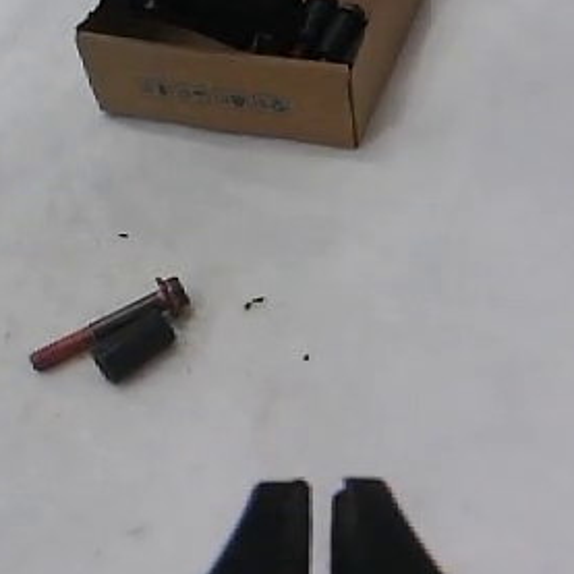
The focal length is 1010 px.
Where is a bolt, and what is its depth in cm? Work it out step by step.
Position in the image: (168, 301)
Edge pixels: (45, 370), (182, 288)
Size in pixels = √((182 − 45)² + (370 − 288)²) = 160 px
Real size ≈ 6.9 cm
Distance = focal length × real size ÷ size in pixels = 1010 × 6.9 ÷ 160 = 43.6 cm
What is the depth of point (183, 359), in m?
0.436
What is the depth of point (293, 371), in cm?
42.5
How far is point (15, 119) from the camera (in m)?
0.557
